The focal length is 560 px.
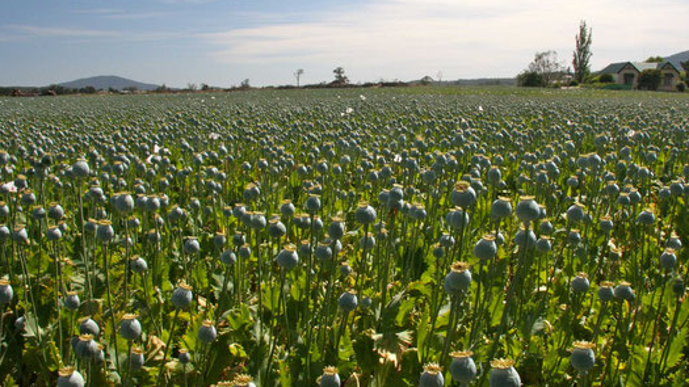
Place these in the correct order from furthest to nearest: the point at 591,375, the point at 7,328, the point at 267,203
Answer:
the point at 267,203 > the point at 7,328 > the point at 591,375

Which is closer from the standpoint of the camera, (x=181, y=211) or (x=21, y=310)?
(x=21, y=310)

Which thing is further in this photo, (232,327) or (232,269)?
(232,269)

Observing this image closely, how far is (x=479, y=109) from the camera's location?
16713 mm

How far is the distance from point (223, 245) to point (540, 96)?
3152 cm

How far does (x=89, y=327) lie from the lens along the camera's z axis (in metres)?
2.23

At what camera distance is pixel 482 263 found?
2.27 metres

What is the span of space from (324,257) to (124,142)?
253 inches

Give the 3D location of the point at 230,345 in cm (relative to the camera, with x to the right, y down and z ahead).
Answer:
(-60, 81, 296)

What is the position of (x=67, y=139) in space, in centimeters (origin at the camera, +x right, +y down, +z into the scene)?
(-433, -84, 899)

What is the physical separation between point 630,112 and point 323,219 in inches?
569

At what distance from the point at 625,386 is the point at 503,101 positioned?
2233cm

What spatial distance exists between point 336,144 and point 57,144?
421 cm

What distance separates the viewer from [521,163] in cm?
651

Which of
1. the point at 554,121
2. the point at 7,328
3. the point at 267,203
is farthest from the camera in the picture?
the point at 554,121

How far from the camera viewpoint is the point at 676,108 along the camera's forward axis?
1940 cm

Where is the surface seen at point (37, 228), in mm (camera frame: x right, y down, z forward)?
(-2699, 316, 5033)

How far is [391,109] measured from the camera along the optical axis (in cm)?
1738

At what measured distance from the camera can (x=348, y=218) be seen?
5420 millimetres

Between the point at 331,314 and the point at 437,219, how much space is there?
2.02 m

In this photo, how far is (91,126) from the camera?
1188 cm

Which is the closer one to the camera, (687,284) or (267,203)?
(687,284)

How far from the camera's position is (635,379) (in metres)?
2.50
